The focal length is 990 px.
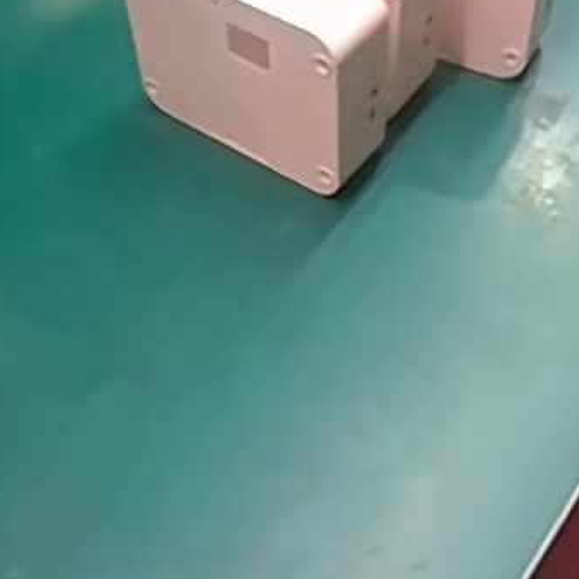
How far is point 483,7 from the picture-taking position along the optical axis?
1.647ft

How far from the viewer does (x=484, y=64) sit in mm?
524

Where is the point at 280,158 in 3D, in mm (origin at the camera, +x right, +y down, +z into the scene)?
(-4, -62, 470)

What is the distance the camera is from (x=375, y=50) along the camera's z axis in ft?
1.449

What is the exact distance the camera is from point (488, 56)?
521 millimetres

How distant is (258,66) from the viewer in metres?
0.448

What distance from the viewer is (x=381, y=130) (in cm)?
48.6

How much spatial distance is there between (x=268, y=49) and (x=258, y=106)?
0.032 m

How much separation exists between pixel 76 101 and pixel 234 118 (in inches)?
4.71

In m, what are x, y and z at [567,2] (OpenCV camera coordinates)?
(0.275, -0.283, 0.978)

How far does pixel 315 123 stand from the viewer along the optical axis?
44.3cm

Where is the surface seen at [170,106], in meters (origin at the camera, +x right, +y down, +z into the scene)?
(-0.061, -0.095, 0.513)

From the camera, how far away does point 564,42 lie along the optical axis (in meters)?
0.990

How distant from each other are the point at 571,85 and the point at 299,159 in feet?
2.008

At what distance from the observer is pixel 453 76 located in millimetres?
537
